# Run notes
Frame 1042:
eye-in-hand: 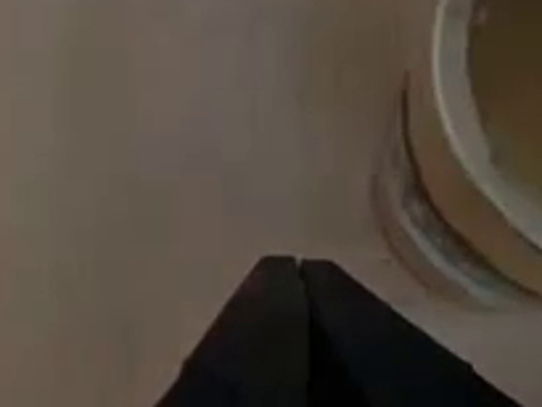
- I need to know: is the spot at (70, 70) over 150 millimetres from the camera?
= yep
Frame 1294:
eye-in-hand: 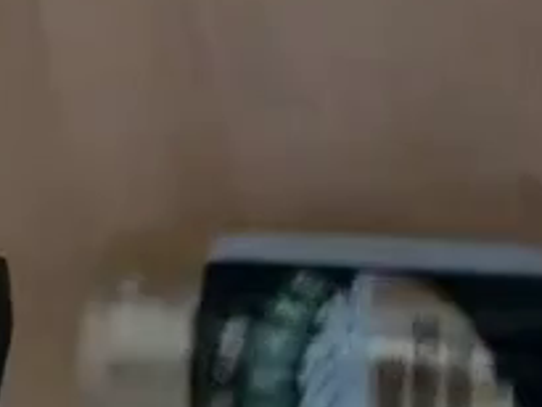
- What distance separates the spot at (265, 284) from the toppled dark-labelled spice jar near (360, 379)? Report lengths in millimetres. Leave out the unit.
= 27
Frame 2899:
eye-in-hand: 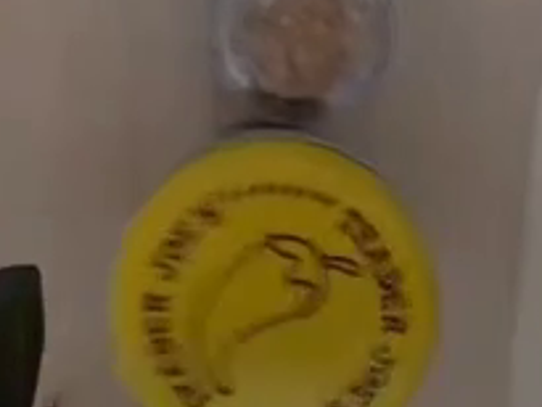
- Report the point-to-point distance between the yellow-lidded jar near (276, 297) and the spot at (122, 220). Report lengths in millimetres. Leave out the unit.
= 117
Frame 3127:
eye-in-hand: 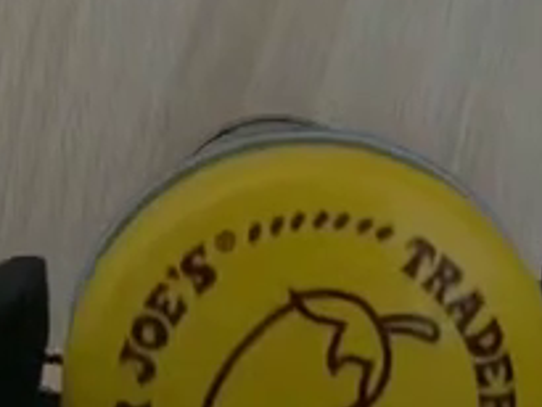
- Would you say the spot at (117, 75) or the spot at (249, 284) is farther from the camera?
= spot at (117, 75)
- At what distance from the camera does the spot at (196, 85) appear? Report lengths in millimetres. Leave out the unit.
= 322
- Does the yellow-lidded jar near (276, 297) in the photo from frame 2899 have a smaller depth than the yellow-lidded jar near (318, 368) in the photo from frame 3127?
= nope
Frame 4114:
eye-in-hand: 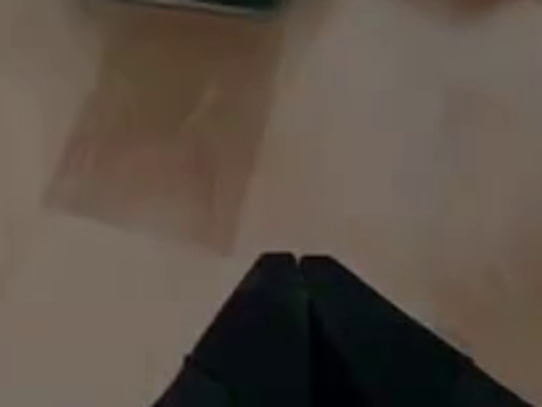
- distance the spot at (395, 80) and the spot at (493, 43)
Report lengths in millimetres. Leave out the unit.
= 34
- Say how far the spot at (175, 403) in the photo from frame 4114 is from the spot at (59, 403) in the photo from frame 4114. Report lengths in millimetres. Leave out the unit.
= 100
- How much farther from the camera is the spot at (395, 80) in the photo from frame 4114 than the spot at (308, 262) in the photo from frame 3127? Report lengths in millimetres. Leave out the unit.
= 141
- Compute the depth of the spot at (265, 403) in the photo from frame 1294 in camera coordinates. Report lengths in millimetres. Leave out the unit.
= 169
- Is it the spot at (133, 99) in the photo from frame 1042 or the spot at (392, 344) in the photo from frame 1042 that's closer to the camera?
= spot at (392, 344) in the photo from frame 1042
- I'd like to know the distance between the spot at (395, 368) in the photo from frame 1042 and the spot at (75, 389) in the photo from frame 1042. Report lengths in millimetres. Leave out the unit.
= 149
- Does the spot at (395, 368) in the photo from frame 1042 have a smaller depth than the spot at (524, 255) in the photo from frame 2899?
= yep
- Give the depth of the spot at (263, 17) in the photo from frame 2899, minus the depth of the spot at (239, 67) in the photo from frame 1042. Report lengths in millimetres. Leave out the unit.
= -51
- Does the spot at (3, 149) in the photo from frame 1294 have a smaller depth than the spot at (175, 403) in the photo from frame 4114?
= nope
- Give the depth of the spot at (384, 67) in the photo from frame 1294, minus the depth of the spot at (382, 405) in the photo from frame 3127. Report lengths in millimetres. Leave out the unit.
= 136
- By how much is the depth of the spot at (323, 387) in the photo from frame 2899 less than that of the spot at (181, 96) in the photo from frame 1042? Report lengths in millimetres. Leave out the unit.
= 94
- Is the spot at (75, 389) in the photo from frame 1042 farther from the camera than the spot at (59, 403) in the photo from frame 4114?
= yep
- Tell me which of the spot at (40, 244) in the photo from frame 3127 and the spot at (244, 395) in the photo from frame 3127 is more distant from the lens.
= spot at (40, 244) in the photo from frame 3127
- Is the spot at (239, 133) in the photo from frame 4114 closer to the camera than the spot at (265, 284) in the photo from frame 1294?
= nope
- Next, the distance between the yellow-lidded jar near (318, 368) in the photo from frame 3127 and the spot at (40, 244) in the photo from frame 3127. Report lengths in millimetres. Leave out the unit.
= 262
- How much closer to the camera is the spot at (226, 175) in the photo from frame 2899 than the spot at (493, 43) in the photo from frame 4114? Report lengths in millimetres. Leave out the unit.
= 114
